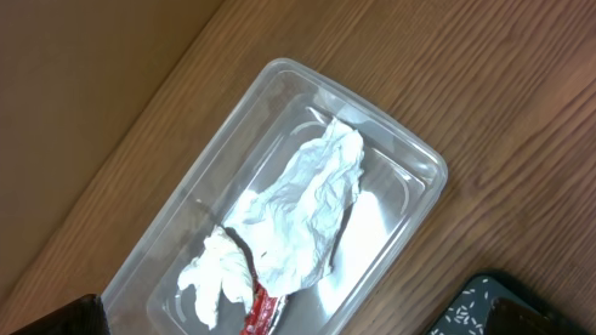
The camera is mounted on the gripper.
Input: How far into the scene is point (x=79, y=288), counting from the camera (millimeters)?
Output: 499mm
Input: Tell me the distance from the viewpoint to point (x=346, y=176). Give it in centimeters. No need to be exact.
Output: 39cm
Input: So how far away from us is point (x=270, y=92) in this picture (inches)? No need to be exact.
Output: 15in
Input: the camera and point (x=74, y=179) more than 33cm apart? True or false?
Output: true
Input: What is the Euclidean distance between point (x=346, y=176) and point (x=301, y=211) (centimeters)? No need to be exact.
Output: 6cm
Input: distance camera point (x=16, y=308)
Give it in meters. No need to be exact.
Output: 0.52m
